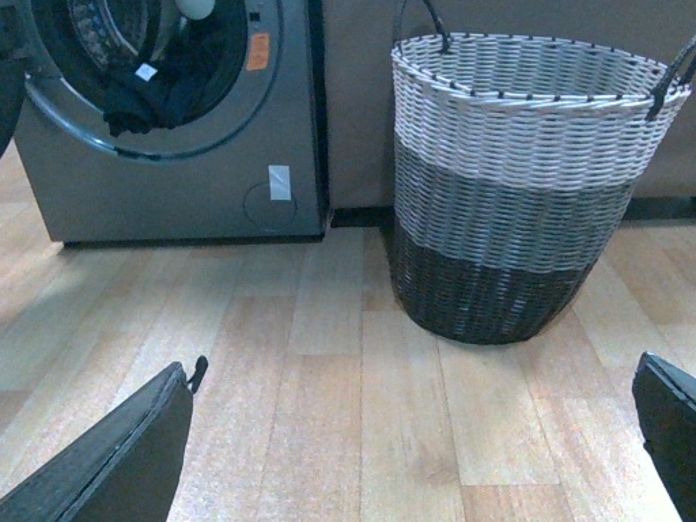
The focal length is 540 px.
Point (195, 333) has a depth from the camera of 95 cm.
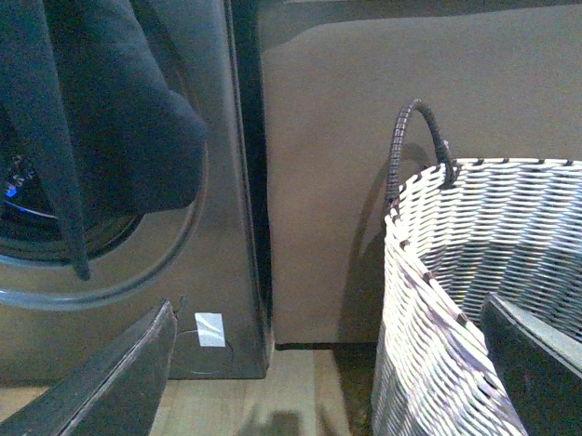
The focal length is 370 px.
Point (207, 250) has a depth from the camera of 51 cm.
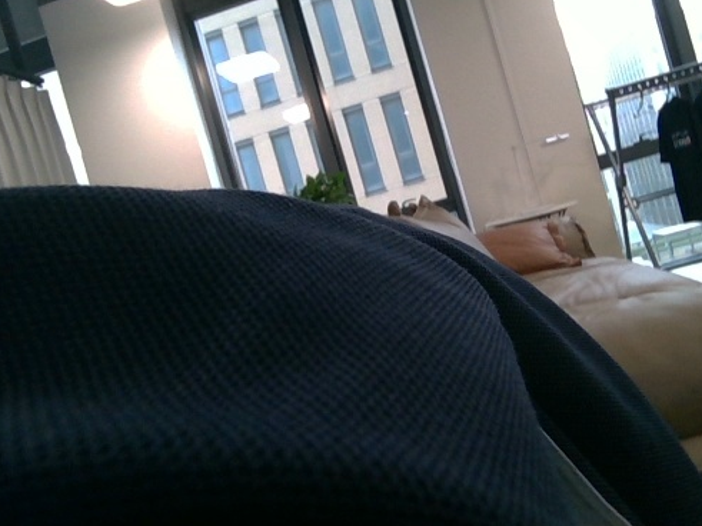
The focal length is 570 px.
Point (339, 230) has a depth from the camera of 7 cm.
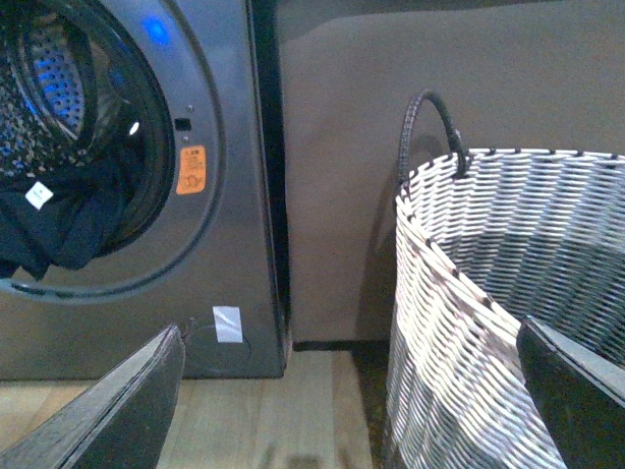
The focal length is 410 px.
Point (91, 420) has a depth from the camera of 7 cm.
